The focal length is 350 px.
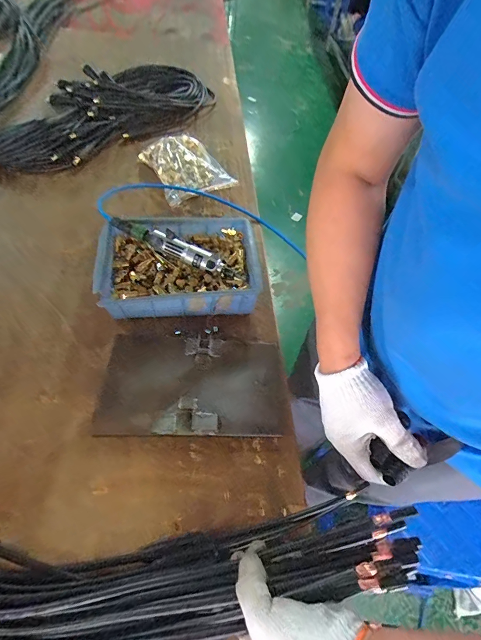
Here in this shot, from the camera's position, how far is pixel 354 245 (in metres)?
0.391

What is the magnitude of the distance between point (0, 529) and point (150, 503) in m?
0.198

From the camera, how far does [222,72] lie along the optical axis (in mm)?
1308

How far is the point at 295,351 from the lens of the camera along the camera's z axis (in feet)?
5.543

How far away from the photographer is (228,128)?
110.0 centimetres

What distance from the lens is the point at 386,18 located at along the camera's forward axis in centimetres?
25.7

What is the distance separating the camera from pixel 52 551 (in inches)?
17.84

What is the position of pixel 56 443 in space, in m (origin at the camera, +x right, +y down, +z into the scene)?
(-0.284, 0.191, 0.532)

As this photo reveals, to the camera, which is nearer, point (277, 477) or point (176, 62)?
point (277, 477)

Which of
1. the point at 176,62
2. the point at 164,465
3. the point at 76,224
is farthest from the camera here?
the point at 176,62

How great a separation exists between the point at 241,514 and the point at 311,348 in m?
0.349

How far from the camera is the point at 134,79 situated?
1.081 meters

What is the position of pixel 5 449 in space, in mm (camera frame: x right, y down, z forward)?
(-358, 198, 524)

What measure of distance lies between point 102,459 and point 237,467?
20.3 centimetres

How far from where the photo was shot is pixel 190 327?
660mm

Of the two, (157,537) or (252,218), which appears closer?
(157,537)

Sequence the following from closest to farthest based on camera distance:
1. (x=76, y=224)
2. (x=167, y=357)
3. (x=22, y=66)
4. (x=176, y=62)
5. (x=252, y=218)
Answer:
1. (x=167, y=357)
2. (x=252, y=218)
3. (x=76, y=224)
4. (x=22, y=66)
5. (x=176, y=62)

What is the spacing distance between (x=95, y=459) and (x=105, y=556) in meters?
0.127

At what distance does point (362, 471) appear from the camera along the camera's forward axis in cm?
39.3

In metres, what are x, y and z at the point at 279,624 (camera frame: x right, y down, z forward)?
(0.033, 0.255, 0.289)

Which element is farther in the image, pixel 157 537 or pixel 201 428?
pixel 201 428

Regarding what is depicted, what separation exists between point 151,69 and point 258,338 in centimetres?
106.5

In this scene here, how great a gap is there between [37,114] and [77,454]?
130.5cm
